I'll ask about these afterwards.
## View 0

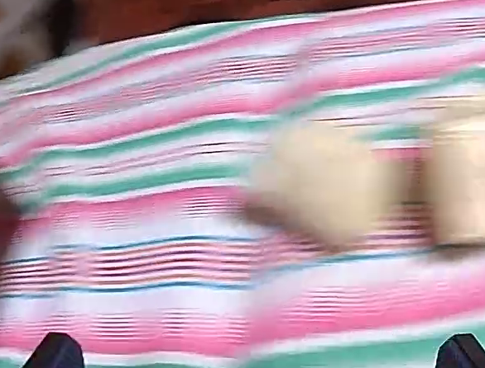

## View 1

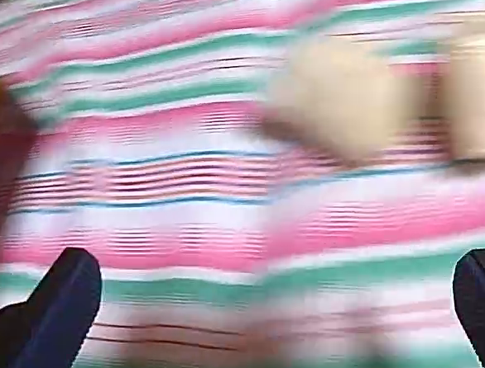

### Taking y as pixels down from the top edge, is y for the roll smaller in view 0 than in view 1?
no

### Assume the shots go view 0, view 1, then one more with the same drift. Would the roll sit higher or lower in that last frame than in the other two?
higher

